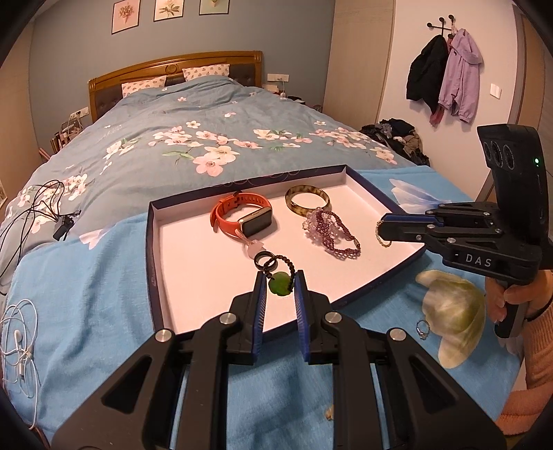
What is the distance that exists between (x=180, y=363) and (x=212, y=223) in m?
0.182

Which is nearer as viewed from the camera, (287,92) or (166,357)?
(166,357)

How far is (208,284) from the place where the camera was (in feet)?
0.609

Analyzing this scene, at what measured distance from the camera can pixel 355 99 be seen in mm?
1871

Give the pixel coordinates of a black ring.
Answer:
(263,260)

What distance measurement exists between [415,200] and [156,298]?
1.321 ft

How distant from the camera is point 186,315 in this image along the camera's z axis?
0.159 meters

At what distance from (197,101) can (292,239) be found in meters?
1.432

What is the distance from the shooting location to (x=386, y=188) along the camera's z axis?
345mm

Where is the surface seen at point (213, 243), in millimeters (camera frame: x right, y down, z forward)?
(-71, 22, 223)

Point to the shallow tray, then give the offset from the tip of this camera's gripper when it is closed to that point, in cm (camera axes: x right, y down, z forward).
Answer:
(156, 242), offset (-13.3, -1.4, 7.2)

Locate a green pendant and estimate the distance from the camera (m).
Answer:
[281,285], 0.123 m

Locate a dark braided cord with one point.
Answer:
[289, 266]

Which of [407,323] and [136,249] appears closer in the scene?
[407,323]

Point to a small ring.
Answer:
(423, 327)

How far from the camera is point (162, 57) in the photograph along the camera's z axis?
51.74 inches

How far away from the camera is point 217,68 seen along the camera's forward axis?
1484 mm

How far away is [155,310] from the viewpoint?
5.18 inches

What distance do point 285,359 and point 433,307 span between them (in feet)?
0.550

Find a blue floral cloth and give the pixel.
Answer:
(86,277)

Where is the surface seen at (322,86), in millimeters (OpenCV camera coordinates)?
(536, -1690, 2206)

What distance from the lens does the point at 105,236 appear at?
200 millimetres

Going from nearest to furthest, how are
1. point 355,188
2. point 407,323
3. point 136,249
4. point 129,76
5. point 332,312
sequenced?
point 332,312
point 407,323
point 136,249
point 355,188
point 129,76
